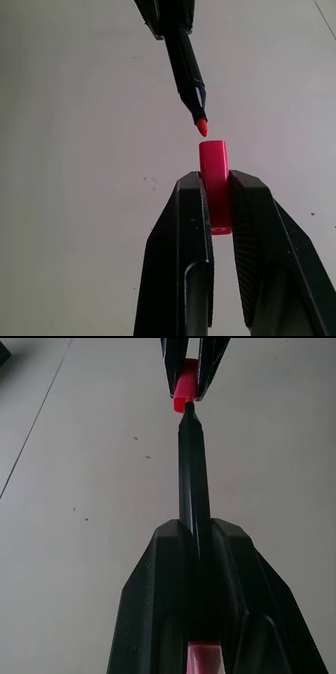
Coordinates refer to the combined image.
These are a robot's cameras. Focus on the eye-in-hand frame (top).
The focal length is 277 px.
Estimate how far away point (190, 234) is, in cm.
6.4
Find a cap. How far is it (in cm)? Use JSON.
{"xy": [213, 168], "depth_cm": 9.7}
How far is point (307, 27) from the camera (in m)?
0.346
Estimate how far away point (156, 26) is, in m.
0.139
